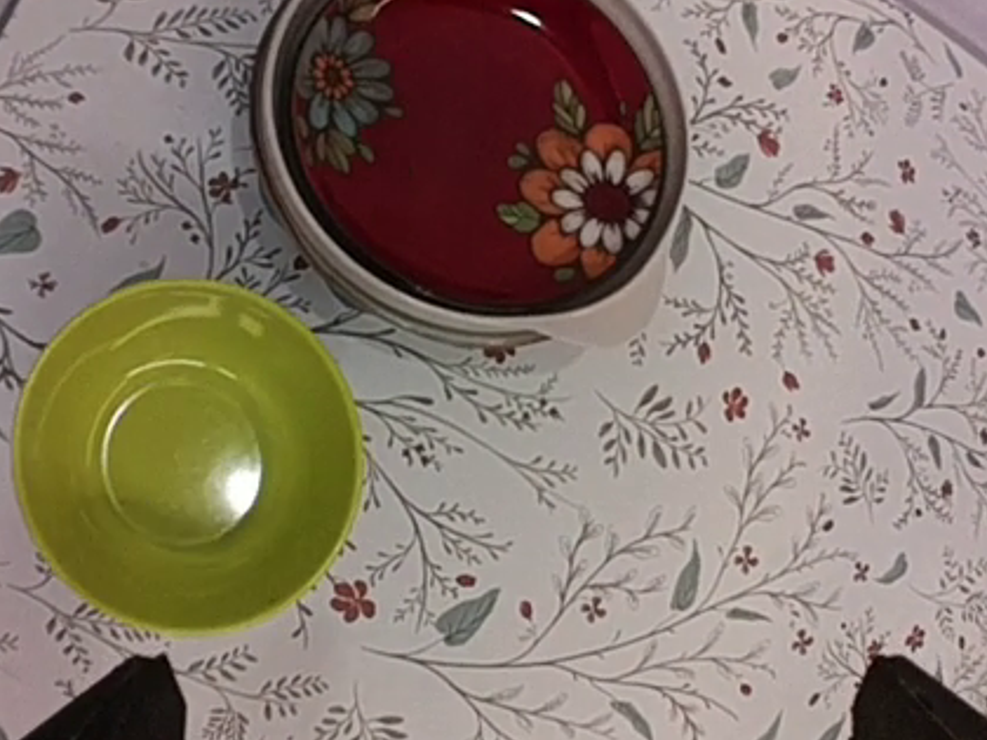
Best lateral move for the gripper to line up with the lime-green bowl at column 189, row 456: left.
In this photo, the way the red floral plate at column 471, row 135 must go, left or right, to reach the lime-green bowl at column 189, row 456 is left.
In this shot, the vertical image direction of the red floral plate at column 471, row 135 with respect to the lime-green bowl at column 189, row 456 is up.
